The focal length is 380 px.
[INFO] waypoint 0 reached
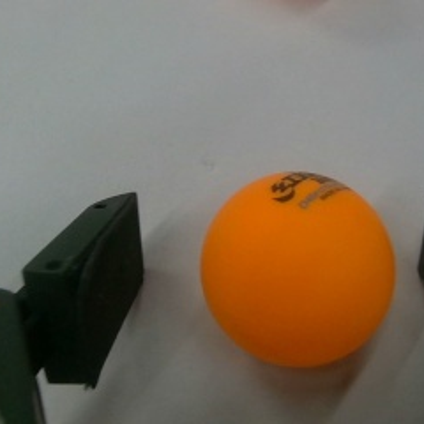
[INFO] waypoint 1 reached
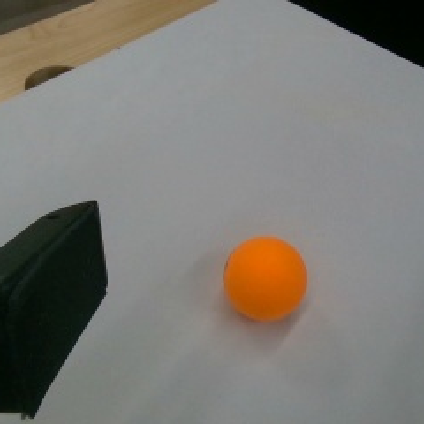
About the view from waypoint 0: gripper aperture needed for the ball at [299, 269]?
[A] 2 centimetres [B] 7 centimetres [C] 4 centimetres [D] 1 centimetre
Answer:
C
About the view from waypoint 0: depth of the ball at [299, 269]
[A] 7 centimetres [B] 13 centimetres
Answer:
A
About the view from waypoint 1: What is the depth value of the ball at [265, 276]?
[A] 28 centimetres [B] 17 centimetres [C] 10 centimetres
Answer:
B
